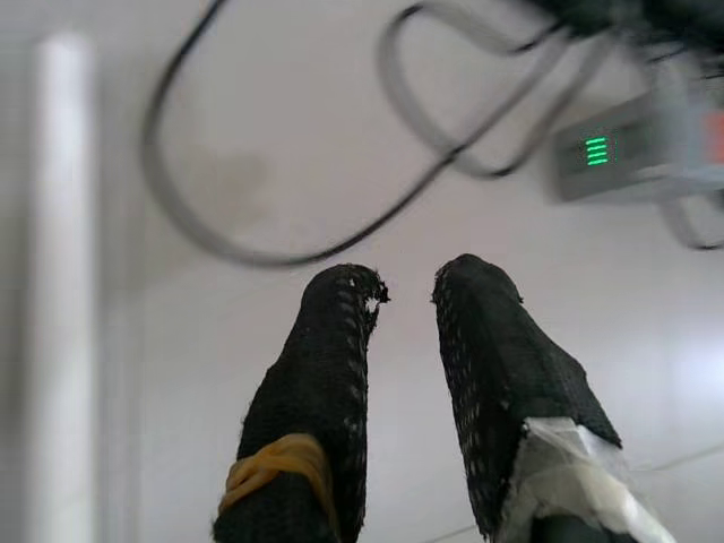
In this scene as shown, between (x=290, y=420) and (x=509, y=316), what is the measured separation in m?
0.037

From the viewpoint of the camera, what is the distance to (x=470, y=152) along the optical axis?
0.965 ft

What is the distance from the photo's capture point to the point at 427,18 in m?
0.301

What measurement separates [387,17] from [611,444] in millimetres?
291

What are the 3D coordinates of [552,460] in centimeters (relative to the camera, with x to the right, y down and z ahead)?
(2.5, 2.6, 6.2)

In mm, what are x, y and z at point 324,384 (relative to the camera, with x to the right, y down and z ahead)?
(-6, 16, 62)

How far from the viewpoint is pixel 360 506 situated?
0.205ft

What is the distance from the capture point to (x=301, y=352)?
0.066 meters

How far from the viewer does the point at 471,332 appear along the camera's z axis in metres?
0.073

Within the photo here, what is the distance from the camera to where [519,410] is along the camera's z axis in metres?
0.061

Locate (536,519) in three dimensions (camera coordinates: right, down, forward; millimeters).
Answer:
(24, 35, 63)

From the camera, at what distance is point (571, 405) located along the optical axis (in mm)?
62

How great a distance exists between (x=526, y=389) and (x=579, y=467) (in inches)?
0.49

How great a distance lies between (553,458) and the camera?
0.062 metres

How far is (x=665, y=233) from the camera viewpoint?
358mm

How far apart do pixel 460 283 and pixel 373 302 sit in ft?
0.056
